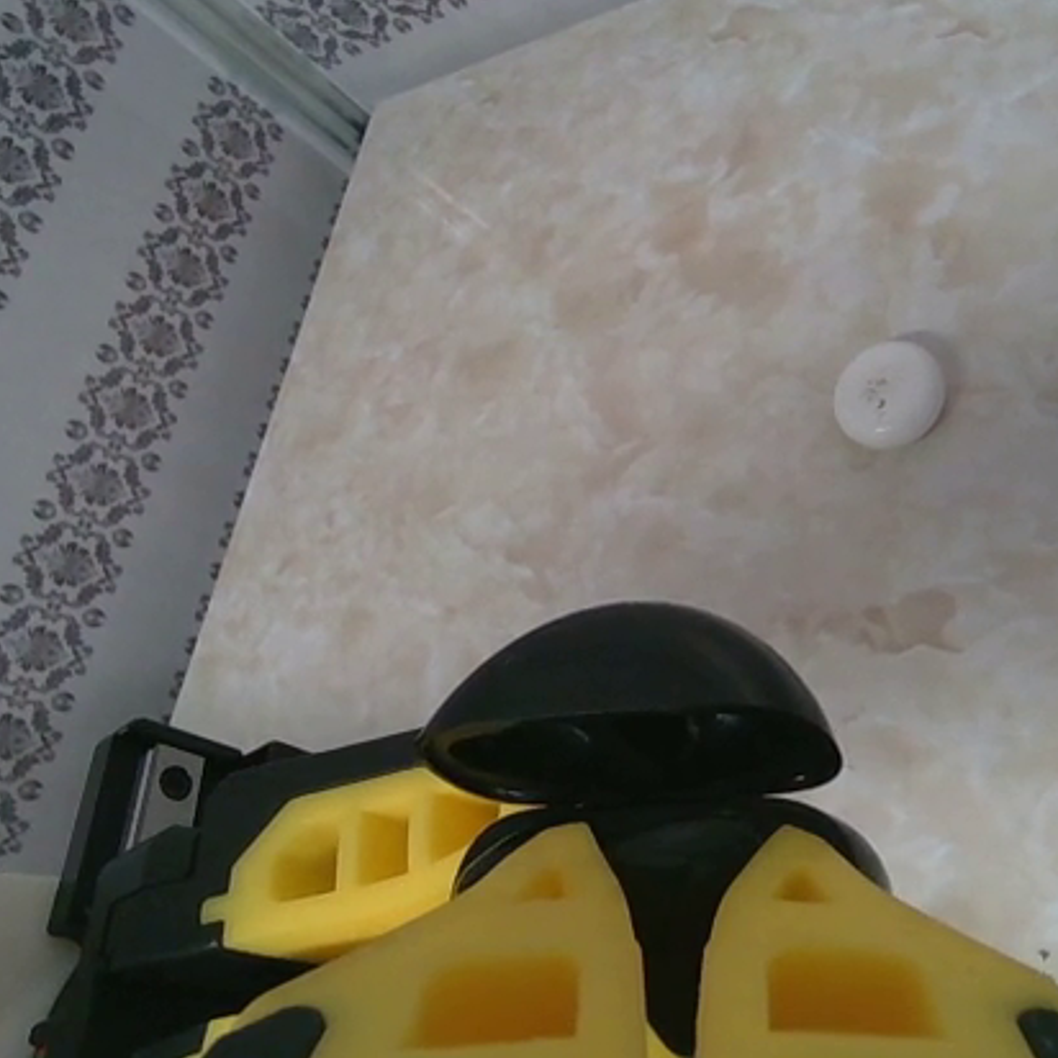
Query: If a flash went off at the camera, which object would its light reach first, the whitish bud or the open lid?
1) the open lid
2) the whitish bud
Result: 1
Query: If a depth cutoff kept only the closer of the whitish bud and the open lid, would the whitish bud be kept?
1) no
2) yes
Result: 1
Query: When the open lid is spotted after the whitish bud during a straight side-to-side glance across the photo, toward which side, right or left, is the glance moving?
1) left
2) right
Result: 1
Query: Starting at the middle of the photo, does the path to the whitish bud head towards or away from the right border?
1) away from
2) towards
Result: 2
